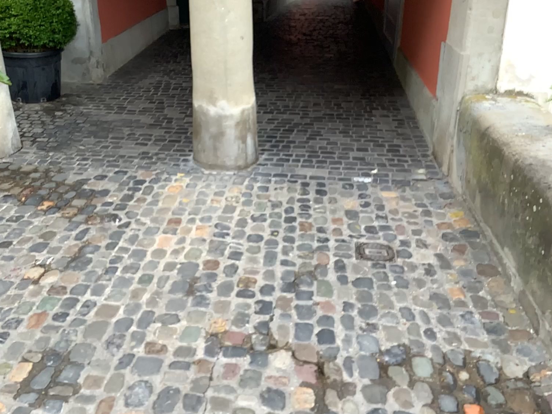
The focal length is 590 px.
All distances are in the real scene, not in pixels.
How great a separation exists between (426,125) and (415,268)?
5.91ft

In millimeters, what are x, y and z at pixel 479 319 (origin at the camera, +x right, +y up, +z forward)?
(863, -475, 2565)

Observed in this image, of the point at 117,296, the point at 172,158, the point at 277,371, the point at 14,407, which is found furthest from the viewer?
the point at 172,158

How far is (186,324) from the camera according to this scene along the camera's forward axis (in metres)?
2.48

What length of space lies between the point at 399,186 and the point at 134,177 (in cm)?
170

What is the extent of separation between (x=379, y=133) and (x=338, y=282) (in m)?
2.07

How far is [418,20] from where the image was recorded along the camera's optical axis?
16.1ft

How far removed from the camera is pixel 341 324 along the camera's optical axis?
252 centimetres

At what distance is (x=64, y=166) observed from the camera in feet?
13.0

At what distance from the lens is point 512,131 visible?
9.80ft

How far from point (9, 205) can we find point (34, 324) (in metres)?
1.25

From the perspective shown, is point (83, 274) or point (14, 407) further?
point (83, 274)

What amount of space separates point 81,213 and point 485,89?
2487mm

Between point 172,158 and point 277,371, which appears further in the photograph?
point 172,158

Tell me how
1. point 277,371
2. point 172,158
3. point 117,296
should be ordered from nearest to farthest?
point 277,371 < point 117,296 < point 172,158

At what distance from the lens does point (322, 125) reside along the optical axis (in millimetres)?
4742

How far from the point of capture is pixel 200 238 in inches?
123

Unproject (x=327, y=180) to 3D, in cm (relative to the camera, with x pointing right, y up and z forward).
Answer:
(33, 17, 385)

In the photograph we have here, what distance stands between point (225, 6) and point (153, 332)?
6.71 ft

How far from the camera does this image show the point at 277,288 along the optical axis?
2744mm

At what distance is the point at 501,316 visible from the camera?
2.57 meters

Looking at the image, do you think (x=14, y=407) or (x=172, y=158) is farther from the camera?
(x=172, y=158)

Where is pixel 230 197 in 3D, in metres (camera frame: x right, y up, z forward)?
(-0.28, 0.06, 3.60)
